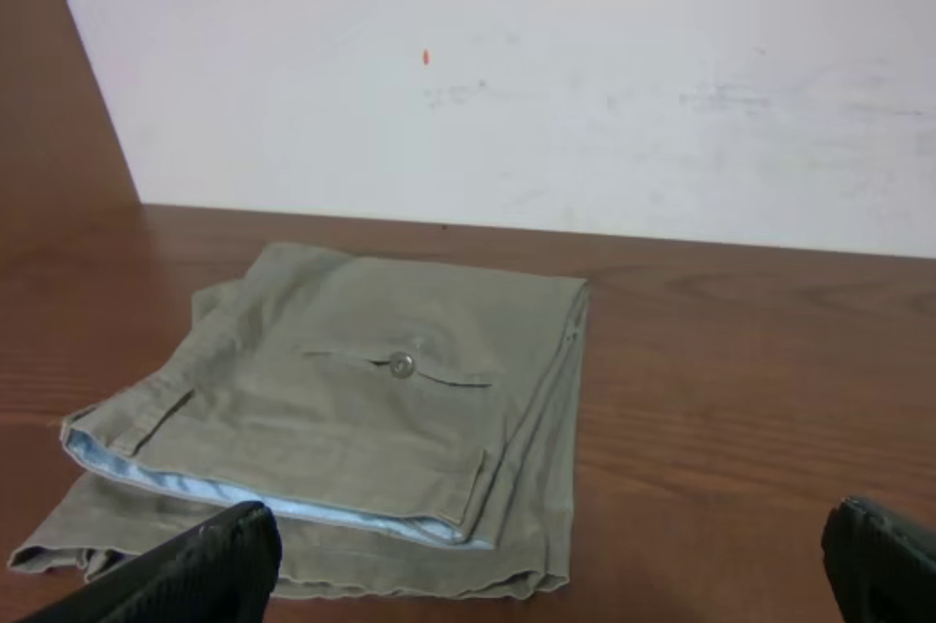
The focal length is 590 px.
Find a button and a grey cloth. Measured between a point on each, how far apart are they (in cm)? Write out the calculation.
Button: at (399, 359), depth: about 37.1 cm
Grey cloth: at (412, 465), depth: about 29.7 cm
Offset in the image plane: about 5.6 cm
Depth offset = 37.1 - 29.7 = 7.4 cm
Distance = sqrt(offset in the image plane^2 + depth offset^2) = sqrt(5.6^2 + 7.4^2) = 9.3 cm
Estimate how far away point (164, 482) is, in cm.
28.6
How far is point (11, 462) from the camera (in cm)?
32.2
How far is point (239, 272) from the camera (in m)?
0.52
